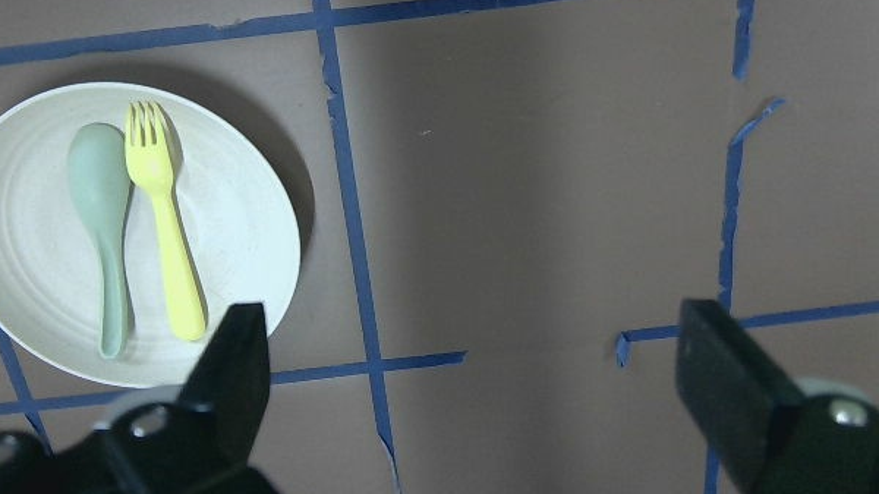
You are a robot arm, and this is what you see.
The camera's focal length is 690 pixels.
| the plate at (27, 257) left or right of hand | Left |
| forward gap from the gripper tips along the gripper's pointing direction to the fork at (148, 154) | 23 centimeters |
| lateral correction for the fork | Left |
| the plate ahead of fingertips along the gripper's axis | 25 centimeters |
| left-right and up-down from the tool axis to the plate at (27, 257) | 26 centimeters left; 8 centimeters down |
